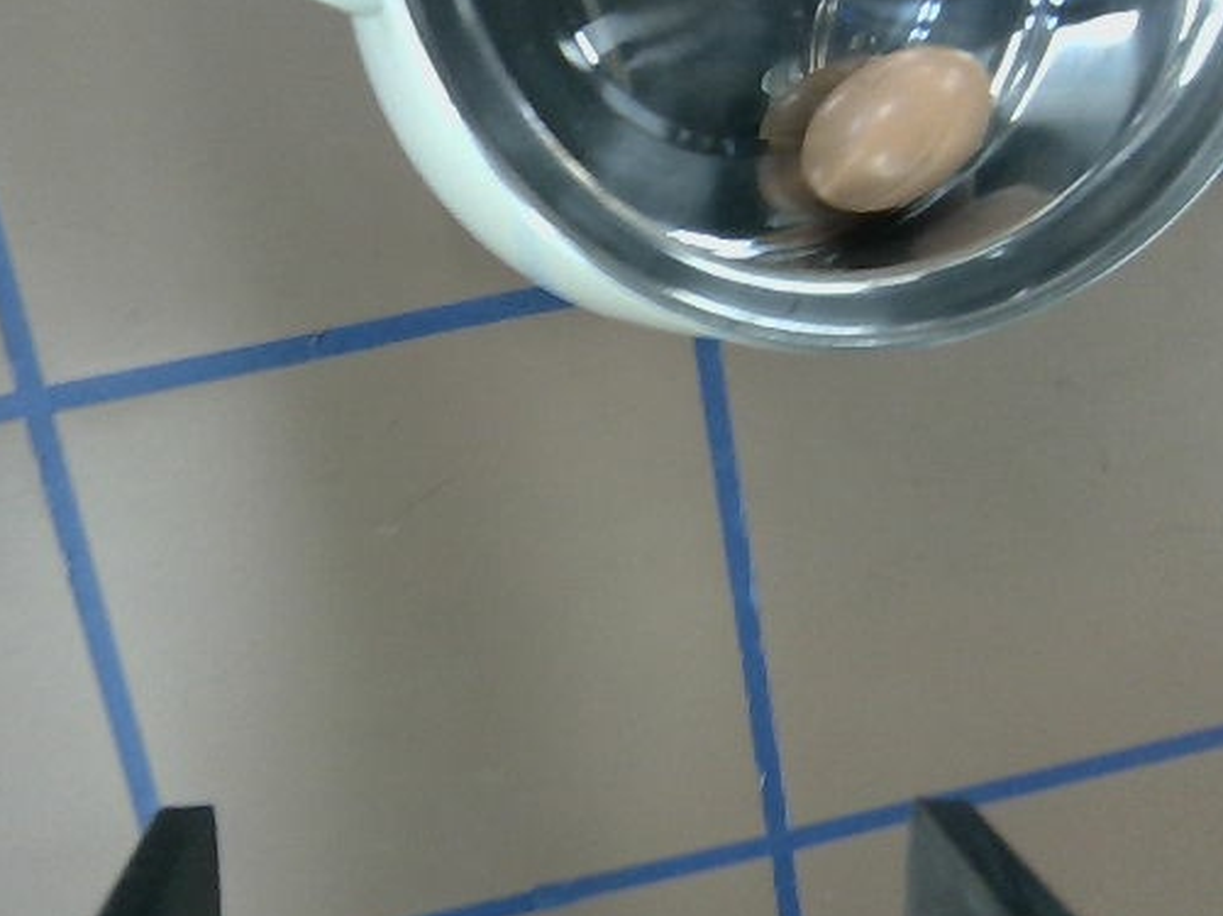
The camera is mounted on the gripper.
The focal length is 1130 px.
The estimated width of the egg at pixel [909, 116] is 2.4 inches.
In this image, the depth of the egg at pixel [909, 116] is roughly 12.9 inches.
